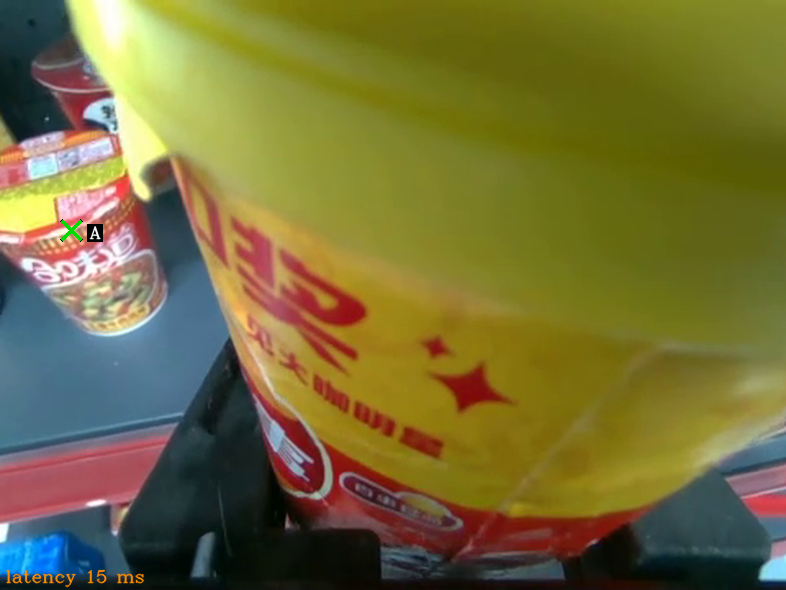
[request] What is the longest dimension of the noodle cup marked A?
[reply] roughly 121mm
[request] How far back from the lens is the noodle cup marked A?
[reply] roughly 268mm
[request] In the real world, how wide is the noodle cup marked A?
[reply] roughly 69mm
